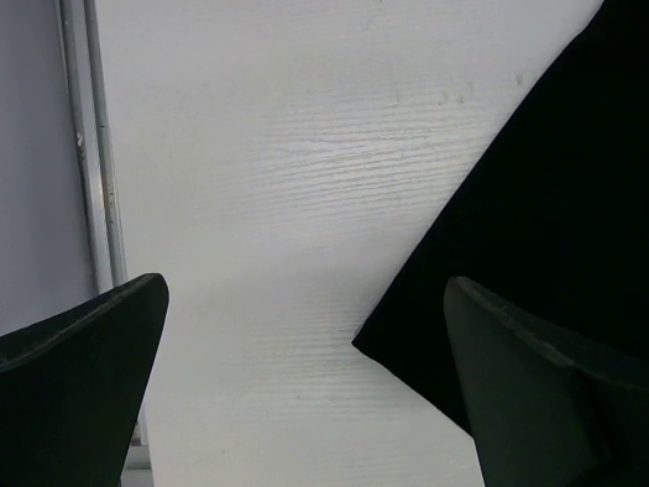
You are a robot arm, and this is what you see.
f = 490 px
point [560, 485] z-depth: 7.9 centimeters.
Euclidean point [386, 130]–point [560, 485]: 25.6 centimeters.
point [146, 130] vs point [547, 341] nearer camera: Point [547, 341].
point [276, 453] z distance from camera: 33.4 centimeters.
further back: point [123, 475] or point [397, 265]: Point [123, 475].
